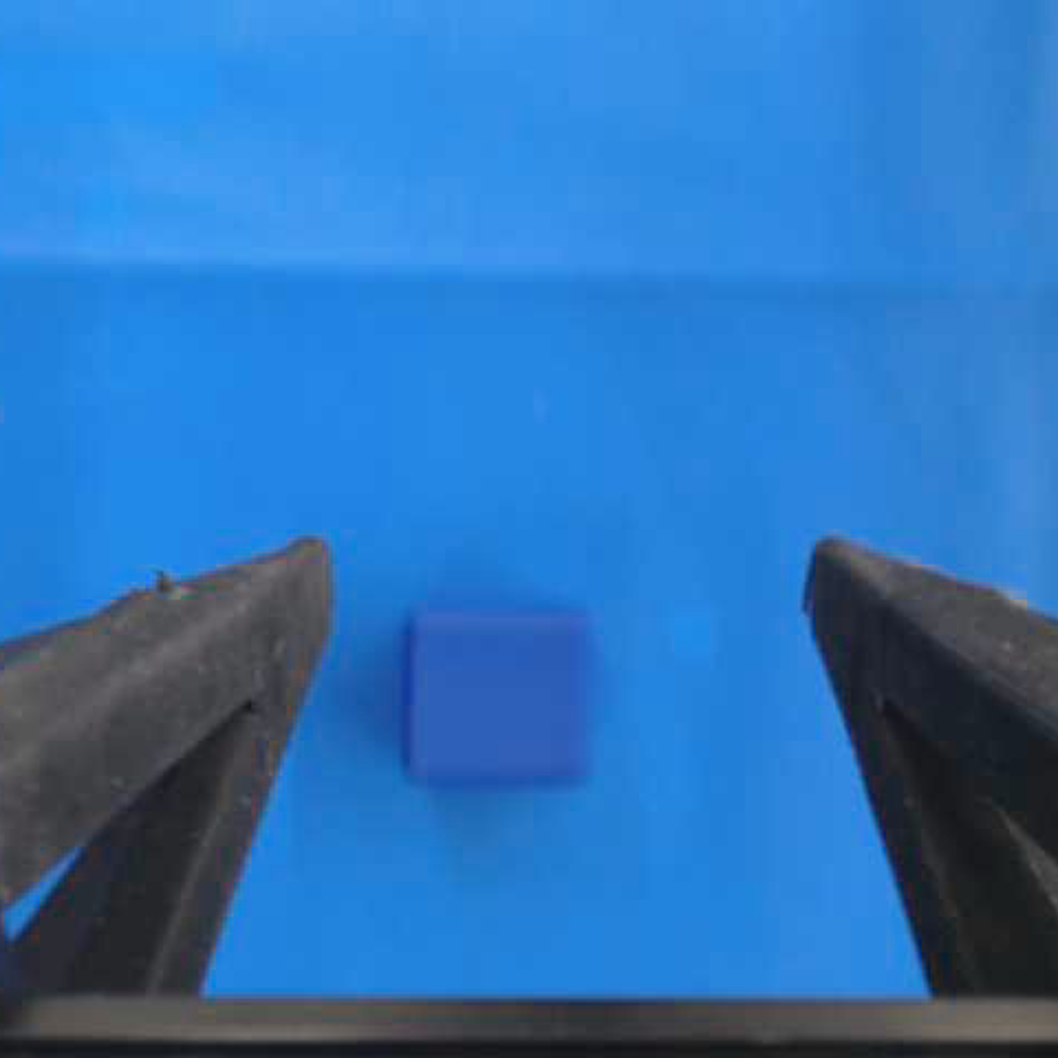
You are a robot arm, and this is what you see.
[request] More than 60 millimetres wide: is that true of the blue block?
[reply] no
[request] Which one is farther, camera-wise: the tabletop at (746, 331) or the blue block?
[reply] tabletop
